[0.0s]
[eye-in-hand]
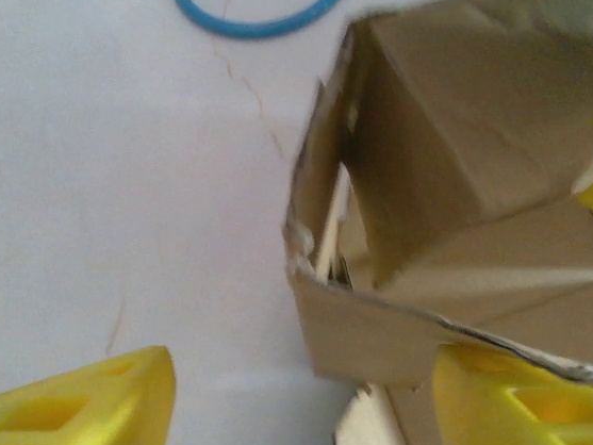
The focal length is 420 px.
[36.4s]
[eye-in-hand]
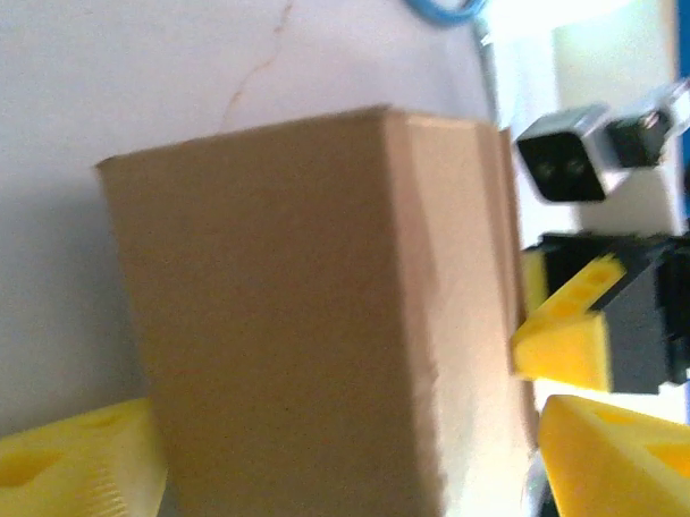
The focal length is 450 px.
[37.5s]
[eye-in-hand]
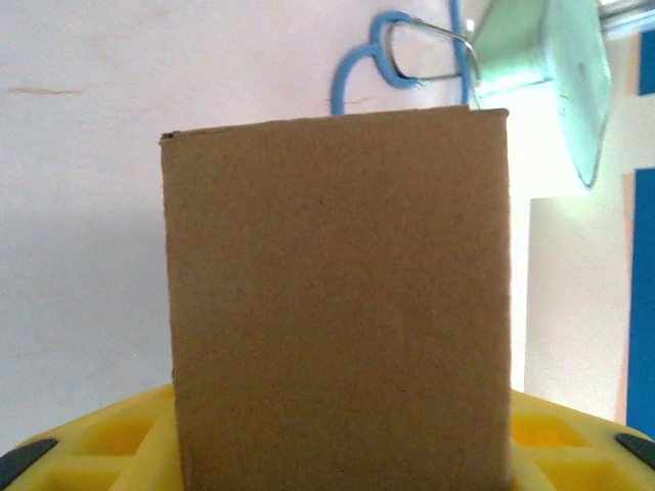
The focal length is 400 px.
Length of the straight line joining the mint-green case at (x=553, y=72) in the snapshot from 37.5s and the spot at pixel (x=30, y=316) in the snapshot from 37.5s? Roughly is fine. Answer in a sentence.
They're about 503 mm apart.
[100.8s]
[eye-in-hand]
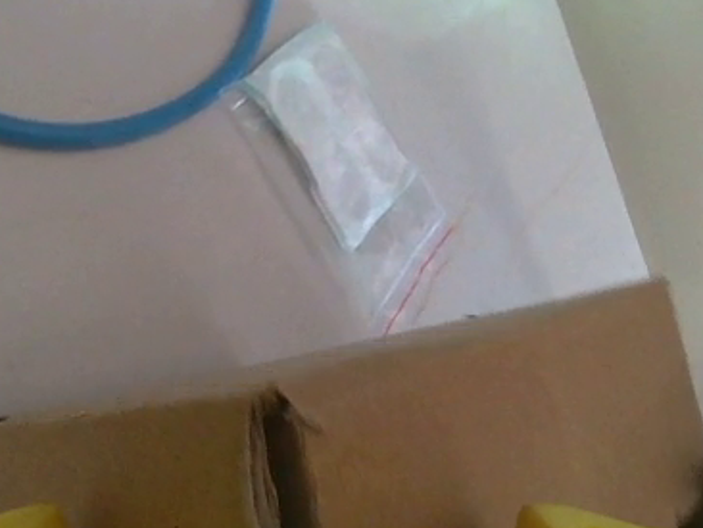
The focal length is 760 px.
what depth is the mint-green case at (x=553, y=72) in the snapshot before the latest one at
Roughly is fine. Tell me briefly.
Estimated at 430 mm.
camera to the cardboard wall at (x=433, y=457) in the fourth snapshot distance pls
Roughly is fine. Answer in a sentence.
The cardboard wall at (x=433, y=457) in the fourth snapshot sits about 95 mm away.
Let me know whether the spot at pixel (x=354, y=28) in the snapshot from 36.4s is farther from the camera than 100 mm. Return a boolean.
true
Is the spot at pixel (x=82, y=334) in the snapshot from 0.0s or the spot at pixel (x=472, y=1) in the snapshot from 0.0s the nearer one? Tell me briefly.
The spot at pixel (x=472, y=1) in the snapshot from 0.0s.
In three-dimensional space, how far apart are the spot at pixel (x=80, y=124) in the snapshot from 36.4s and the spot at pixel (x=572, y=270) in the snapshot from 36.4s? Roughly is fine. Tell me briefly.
Looks like 227 mm.
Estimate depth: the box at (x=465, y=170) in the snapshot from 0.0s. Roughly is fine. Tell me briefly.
About 82 mm.
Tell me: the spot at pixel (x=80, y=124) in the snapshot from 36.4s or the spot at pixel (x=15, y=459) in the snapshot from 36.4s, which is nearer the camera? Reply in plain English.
Should be the spot at pixel (x=15, y=459) in the snapshot from 36.4s.
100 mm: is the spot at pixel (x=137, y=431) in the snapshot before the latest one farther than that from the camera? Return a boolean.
false
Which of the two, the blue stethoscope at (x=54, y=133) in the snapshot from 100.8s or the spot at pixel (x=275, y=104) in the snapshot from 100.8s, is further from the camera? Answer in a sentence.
The spot at pixel (x=275, y=104) in the snapshot from 100.8s is more distant.
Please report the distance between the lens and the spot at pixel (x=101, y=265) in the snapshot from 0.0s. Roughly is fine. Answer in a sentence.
It's roughly 220 mm from the lens.
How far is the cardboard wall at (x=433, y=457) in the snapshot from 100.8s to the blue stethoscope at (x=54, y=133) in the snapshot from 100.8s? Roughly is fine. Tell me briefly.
Just about 190 mm.
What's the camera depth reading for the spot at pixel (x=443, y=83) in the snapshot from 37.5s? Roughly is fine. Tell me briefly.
Approximately 437 mm.
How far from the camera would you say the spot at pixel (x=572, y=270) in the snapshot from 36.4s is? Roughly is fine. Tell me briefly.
Depth: 232 mm.
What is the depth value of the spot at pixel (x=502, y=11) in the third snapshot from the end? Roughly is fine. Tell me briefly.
Roughly 353 mm.
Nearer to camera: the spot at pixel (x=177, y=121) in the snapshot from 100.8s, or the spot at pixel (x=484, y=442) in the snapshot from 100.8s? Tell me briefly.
Closer: the spot at pixel (x=484, y=442) in the snapshot from 100.8s
